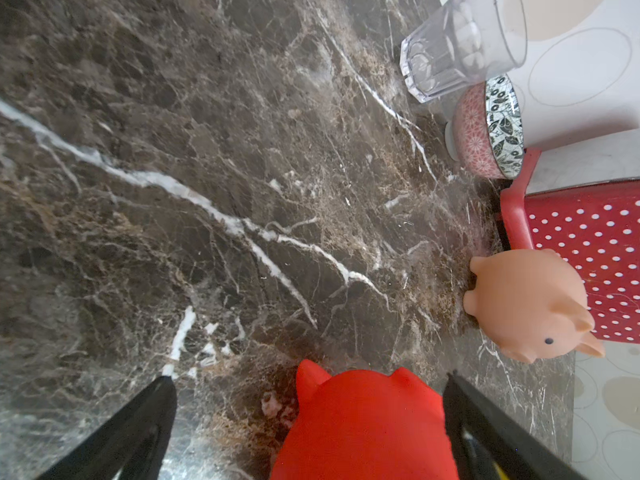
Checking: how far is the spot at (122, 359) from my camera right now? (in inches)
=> I'd estimate 4.9in.
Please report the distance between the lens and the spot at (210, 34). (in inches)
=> Its depth is about 6.3in.
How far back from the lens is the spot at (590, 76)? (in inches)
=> Depth: 15.9in.
